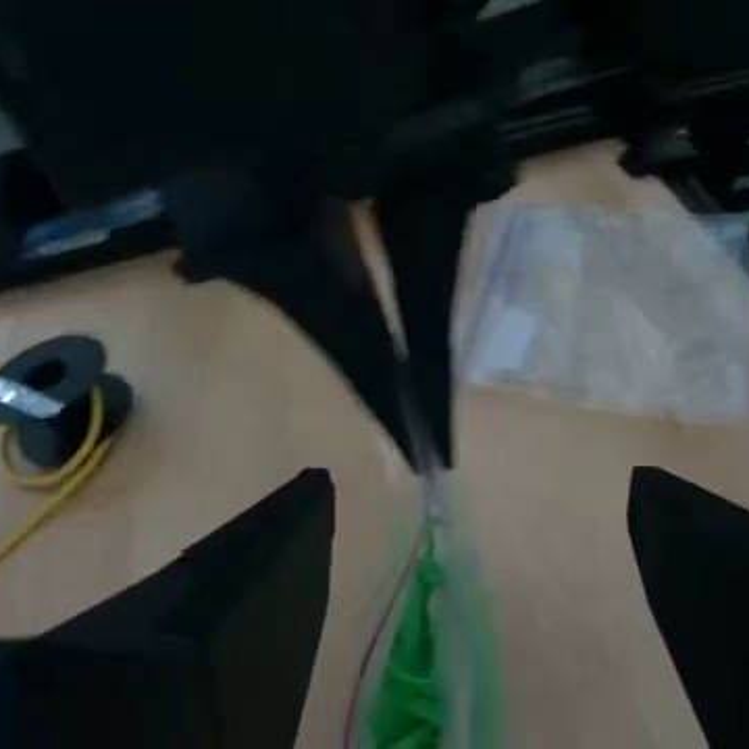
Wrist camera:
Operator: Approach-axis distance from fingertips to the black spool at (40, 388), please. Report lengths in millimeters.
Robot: 237 millimeters.
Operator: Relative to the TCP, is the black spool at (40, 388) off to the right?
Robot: No
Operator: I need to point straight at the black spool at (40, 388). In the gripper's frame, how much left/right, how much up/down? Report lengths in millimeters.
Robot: 220 millimeters to the left and 71 millimeters down.
